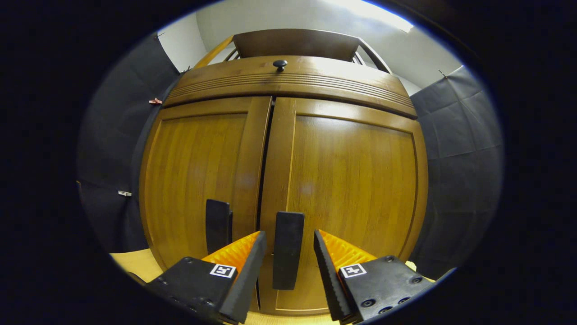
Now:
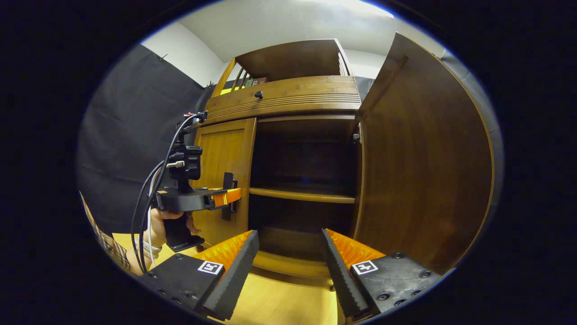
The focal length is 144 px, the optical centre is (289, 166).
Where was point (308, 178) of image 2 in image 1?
hidden
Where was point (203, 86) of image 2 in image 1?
[180, 71]
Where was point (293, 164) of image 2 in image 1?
hidden
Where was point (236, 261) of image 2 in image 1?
on the gripper
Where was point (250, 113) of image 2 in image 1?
[261, 88]
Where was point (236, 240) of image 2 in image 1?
on the gripper
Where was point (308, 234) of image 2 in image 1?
hidden
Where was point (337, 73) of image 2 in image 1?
hidden
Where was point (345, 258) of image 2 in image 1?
on the gripper
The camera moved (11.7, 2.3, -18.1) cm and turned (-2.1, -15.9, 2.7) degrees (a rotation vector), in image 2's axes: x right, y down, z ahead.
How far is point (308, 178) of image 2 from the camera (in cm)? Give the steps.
Same point in image 1: hidden, so can't triangulate
Depth by eye ~ 67.9 cm
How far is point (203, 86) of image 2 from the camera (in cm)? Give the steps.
Same point in image 1: (180, 71)
Lens distortion: too large to triangulate
Depth by eye ~ 103.2 cm
